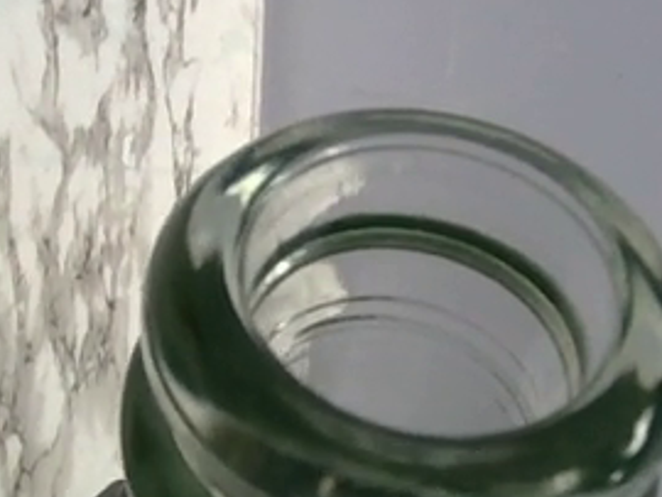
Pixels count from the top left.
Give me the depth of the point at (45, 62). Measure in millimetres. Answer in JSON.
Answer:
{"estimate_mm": 379}
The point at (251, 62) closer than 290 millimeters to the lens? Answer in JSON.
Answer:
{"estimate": false}
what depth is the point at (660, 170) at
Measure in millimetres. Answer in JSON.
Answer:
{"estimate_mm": 508}
